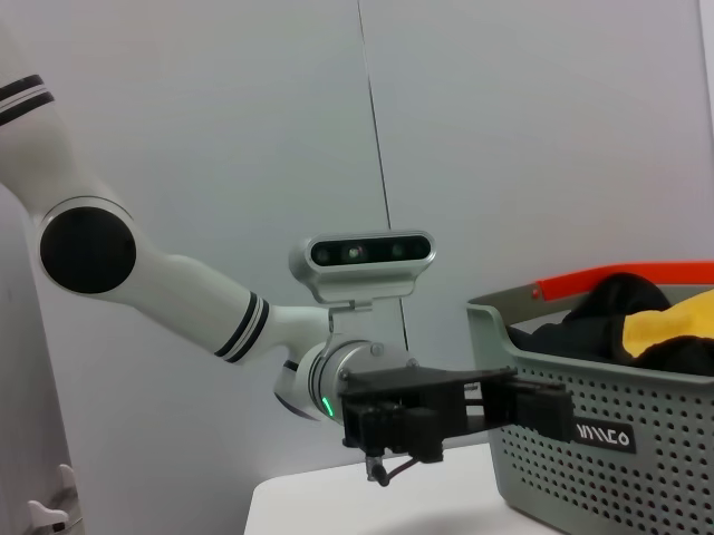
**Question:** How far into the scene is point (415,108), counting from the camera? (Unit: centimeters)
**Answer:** around 78.9 centimeters

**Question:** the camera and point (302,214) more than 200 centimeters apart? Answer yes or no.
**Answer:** no

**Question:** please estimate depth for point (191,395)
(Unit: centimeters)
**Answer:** around 78.5 centimeters

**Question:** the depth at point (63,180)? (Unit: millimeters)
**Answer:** around 461 millimeters

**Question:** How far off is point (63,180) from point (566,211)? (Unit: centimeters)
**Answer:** around 58.5 centimeters

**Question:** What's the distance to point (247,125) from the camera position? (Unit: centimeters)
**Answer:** around 76.1 centimeters

